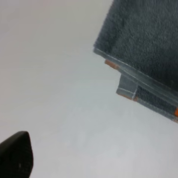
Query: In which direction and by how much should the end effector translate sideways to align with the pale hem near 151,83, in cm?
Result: Right by 2.6 cm.
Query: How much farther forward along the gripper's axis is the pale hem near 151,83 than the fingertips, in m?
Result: 0.066 m.
